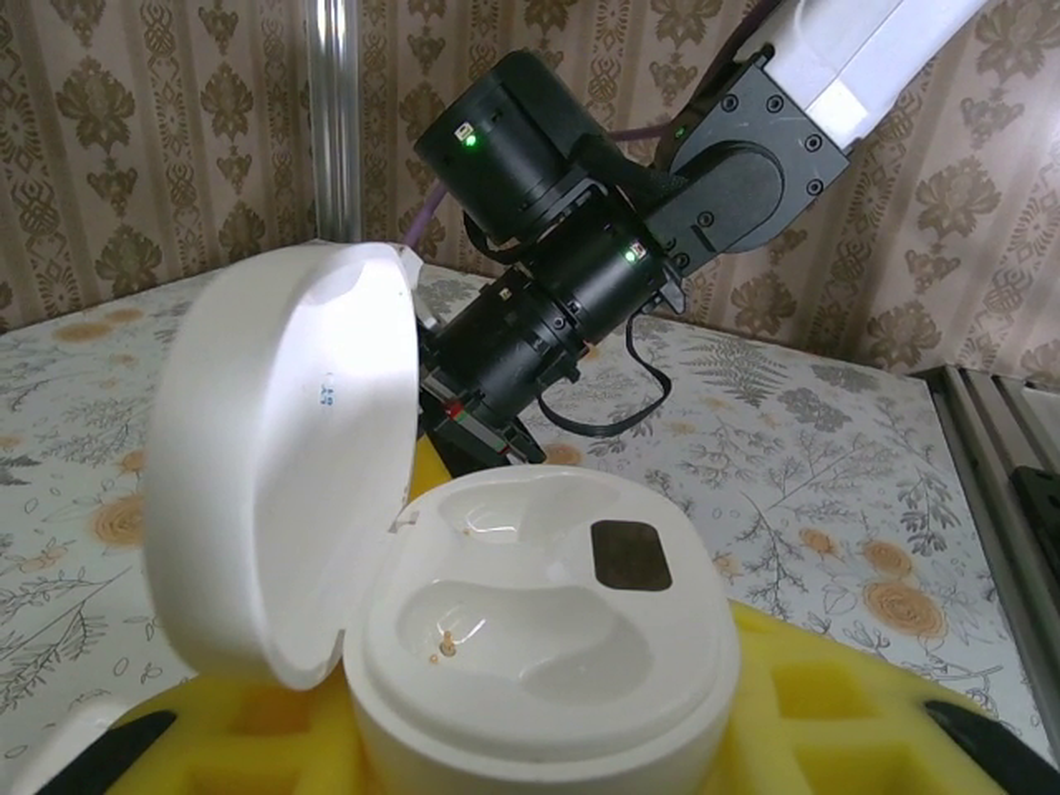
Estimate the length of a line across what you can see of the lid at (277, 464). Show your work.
Physical size ≈ 4.4 cm
Edge pixels: (242, 677), (314, 246)
Size in the image = √((314 − 242)² + (677 − 246)²) = 437 px
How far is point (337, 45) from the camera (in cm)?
74.2
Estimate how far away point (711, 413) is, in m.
0.506
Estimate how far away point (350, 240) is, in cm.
85.4
